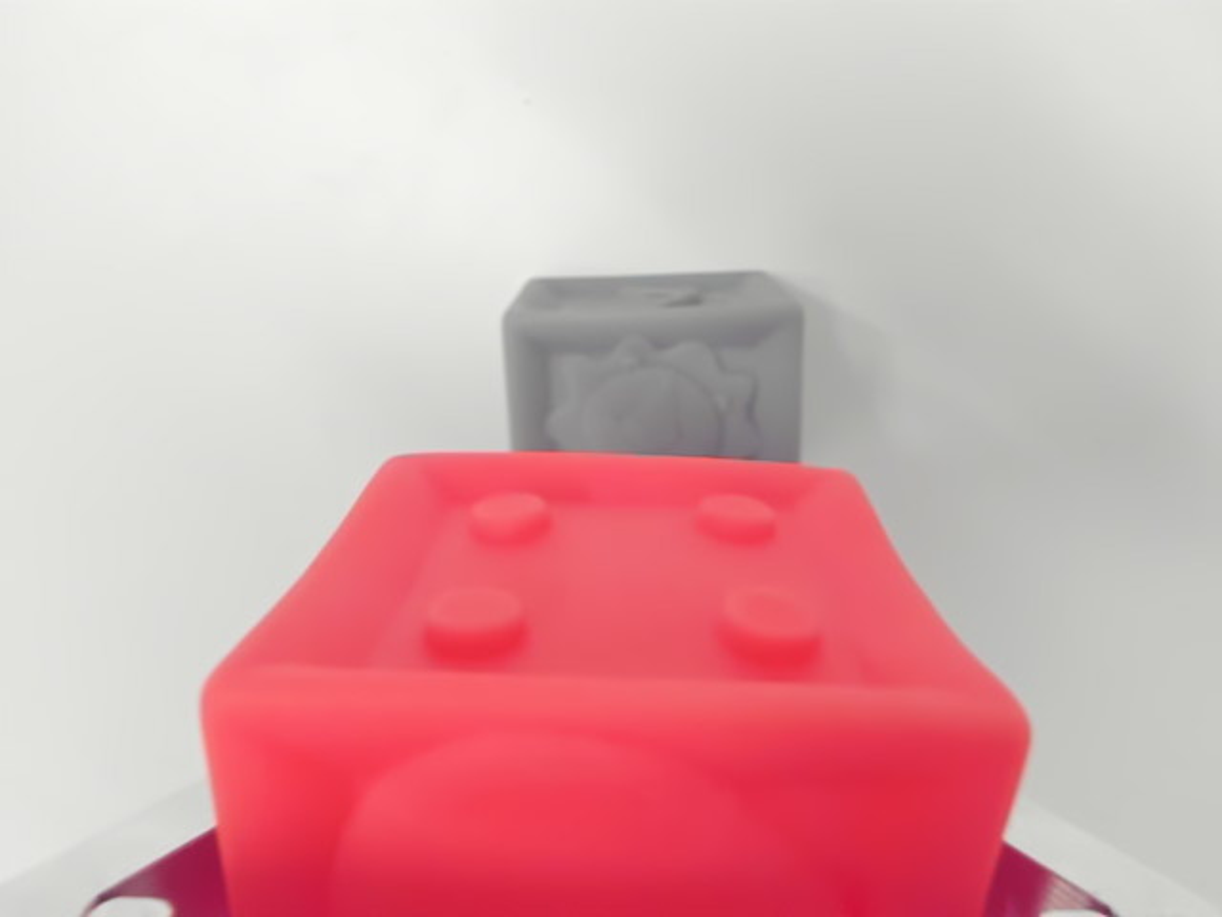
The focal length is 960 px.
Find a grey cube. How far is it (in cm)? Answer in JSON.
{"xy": [663, 363], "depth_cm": 17.6}
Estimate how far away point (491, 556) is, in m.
0.085
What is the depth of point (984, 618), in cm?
24.6
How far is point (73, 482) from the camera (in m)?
0.237
